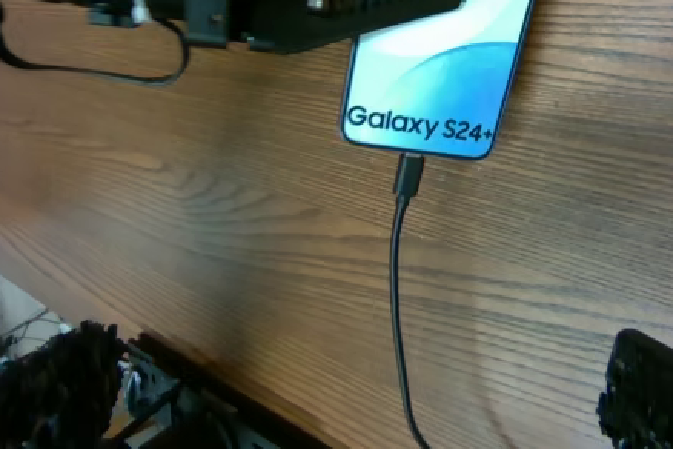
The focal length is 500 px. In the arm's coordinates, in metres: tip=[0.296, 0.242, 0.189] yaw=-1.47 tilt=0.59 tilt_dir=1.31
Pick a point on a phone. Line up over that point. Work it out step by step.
Phone: pixel (432, 65)
Going straight down, the gripper lands at: (575, 164)
Error right in the picture ≈ -0.049 m
Error up in the picture ≈ 0.050 m
Picture right, in the arm's axes = (cos(yaw), sin(yaw)) = (cos(-1.47), sin(-1.47)) = (0.101, -0.995)
Picture up, in the arm's axes = (-sin(yaw), cos(yaw)) = (0.995, 0.101)
Move = error right × picture right + error up × picture up = -0.049 × (0.101, -0.995) + 0.050 × (0.995, 0.101) = (0.045, 0.054) m
New position = tip + move = (0.296, 0.242) + (0.045, 0.054) = (0.341, 0.296) m
Length of the move = √(0.045² + 0.054²) = 0.070 m
Lined up before moving (within 0.02 m)? 0.070 ≥ 0.02, so no
